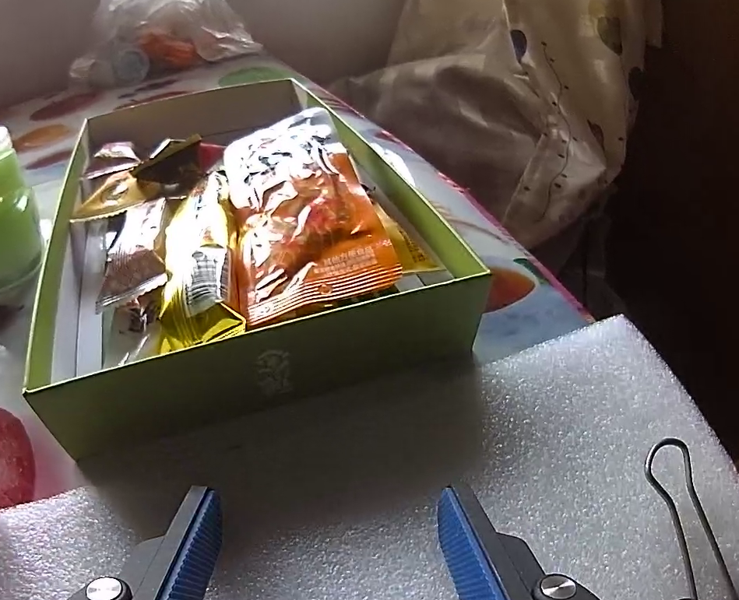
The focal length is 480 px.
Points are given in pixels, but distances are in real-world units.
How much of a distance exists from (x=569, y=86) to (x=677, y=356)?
1.631 ft

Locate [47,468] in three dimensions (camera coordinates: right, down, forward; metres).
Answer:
(-0.107, 0.053, 0.125)

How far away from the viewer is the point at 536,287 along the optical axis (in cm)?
20.4

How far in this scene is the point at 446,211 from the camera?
9.55 inches

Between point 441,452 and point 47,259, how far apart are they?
16.0 centimetres

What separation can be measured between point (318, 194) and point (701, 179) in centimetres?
72.2

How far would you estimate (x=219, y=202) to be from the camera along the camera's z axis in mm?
187

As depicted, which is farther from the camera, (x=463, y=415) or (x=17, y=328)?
(x=17, y=328)

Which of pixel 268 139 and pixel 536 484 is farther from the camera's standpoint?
pixel 268 139

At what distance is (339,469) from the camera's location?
0.431ft

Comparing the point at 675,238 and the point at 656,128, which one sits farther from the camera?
the point at 675,238

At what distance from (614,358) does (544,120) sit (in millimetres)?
505

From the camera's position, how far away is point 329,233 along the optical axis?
166mm

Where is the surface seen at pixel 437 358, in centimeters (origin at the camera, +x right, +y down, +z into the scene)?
(2.4, 2.0, 16.6)

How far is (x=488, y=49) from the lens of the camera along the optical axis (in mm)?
615

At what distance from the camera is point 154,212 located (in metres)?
0.19

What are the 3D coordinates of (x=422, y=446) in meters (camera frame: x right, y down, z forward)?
(0.016, 0.043, 0.138)

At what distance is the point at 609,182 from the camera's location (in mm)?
553

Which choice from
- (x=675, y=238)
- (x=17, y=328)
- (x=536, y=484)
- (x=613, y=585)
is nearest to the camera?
(x=613, y=585)

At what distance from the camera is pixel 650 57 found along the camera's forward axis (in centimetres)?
54.5

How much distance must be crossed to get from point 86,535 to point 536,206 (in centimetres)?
56.6

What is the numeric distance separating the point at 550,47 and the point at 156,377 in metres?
0.59

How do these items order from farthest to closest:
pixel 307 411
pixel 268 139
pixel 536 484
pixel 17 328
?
pixel 268 139 → pixel 17 328 → pixel 307 411 → pixel 536 484
